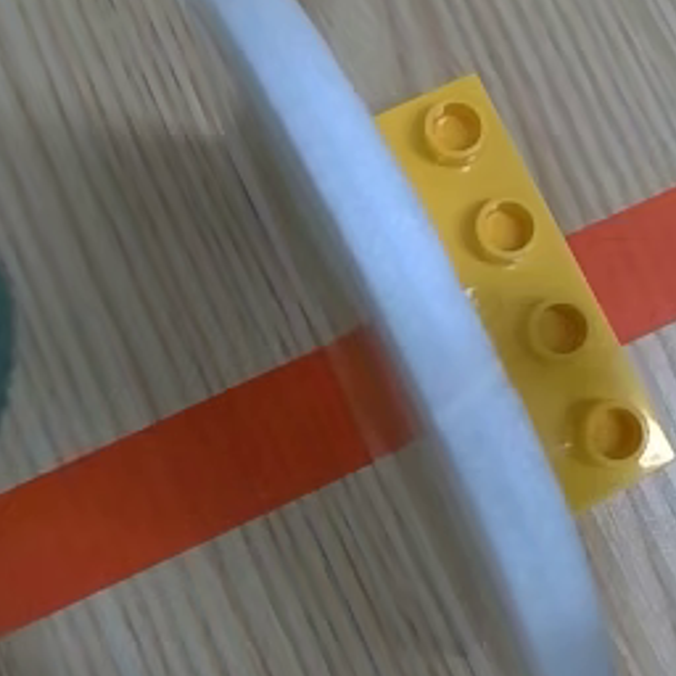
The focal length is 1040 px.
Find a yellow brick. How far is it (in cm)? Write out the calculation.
Location: (532, 275)
Edge pixels: (428, 94), (627, 487)
Span in pixels = sqrt((627 - 428)^2 + (487 - 94)^2) = 441 px
Actual span: about 6.3 cm
Distance = focal length * actual span / span in pixels = 1040 * 6.3 / 441 = 14.9 cm
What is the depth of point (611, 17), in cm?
17.9
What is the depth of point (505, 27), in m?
0.178
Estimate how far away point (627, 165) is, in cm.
17.5
